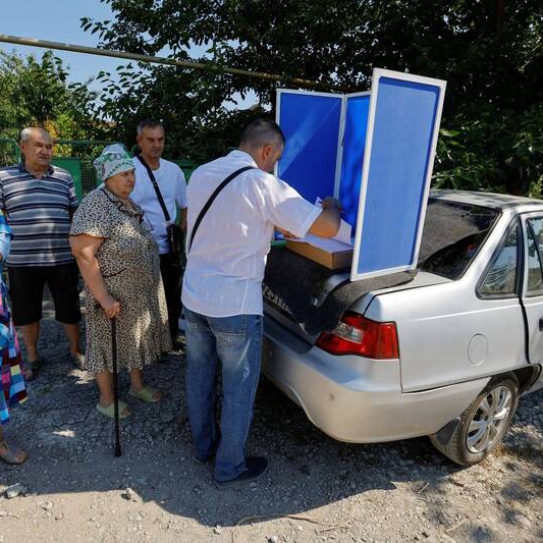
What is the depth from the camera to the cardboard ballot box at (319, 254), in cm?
249.6
